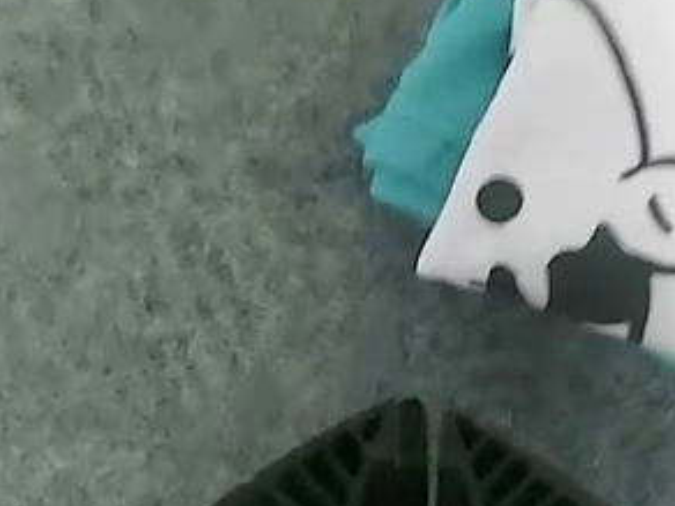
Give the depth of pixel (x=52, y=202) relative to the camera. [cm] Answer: 27.8cm
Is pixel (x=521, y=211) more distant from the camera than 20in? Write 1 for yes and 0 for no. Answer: 0
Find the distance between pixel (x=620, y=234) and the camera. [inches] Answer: 8.2in
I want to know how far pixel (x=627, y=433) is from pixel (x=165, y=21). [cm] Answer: 16.3cm
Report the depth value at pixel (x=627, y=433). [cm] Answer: 26.5cm
